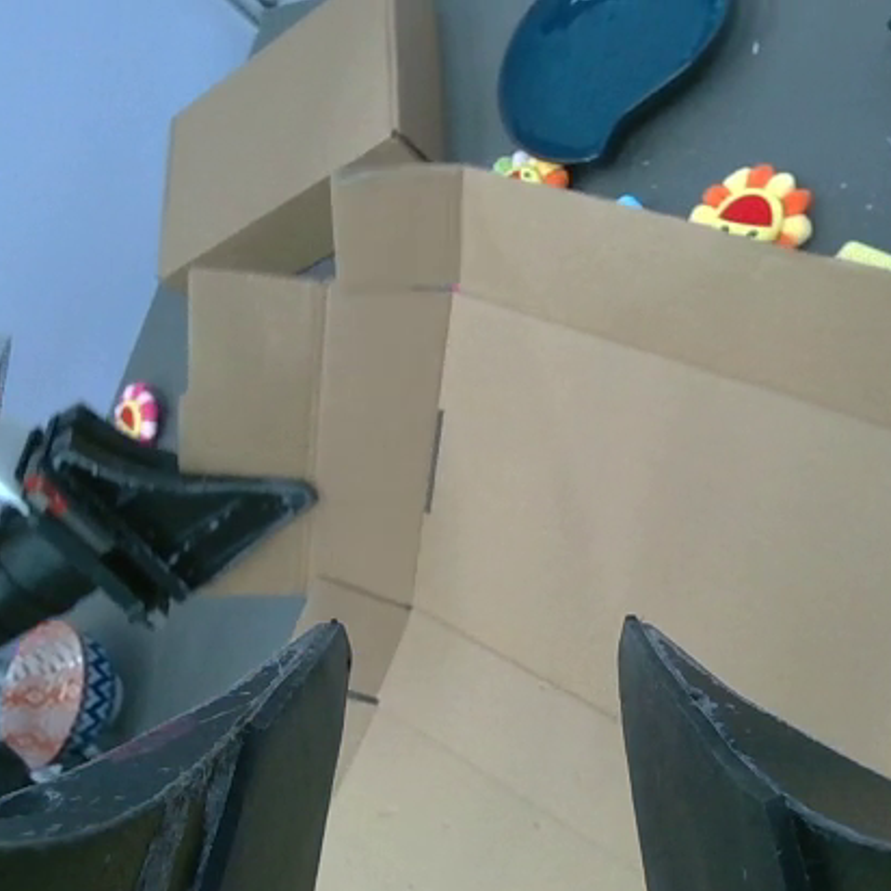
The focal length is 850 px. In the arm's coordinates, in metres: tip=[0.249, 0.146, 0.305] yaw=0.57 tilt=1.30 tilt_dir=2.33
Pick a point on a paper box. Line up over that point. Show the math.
Paper box: at (680, 496)
Spot straight below the gripper: (840, 766)
Gap right in the picture ≈ -0.037 m
Gap up in the picture ≈ 0.111 m
Picture right, in the arm's axes = (cos(yaw), sin(yaw)) = (cos(0.57), sin(0.57)) = (0.842, 0.540)
Picture up, in the arm's axes = (-sin(yaw), cos(yaw)) = (-0.540, 0.842)
Move = gap right × picture right + gap up × picture up = -0.037 × (0.842, 0.540) + 0.111 × (-0.540, 0.842) = (-0.091, 0.073) m
Target = tip + move = (0.249, 0.146) + (-0.091, 0.073) = (0.158, 0.219) m
Length of the move = √((-0.091)² + 0.073²) = 0.117 m
Lined up to begin with (within 0.02 m)? 0.117 ≥ 0.02, so no
